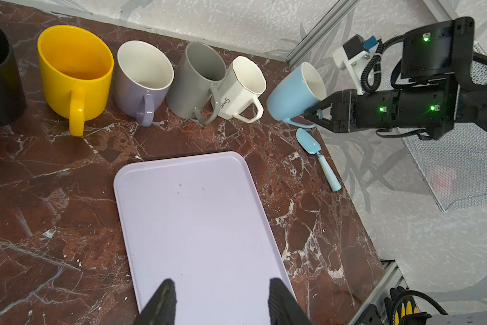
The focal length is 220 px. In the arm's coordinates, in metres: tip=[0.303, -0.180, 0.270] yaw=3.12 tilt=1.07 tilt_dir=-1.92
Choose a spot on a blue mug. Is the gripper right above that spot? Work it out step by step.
Blue mug: pixel (290, 94)
Going straight down, the gripper lands at: (118, 298)
Gap right in the picture ≈ 0.228 m
Gap up in the picture ≈ 0.332 m
Picture right, in the arm's axes = (cos(yaw), sin(yaw)) = (cos(3.12), sin(3.12)) = (-1.000, 0.022)
Picture up, in the arm's axes = (-sin(yaw), cos(yaw)) = (-0.022, -1.000)
Move = gap right · picture right + gap up · picture up = 0.228 · (-1.000, 0.022) + 0.332 · (-0.022, -1.000) = (-0.235, -0.327) m
New position = tip + move = (0.303, -0.180) + (-0.235, -0.327) = (0.068, -0.507) m
Length of the move = √((-0.235)² + (-0.327)²) = 0.403 m
Lined up (within 0.02 m)? 0.403 ≥ 0.02, so no
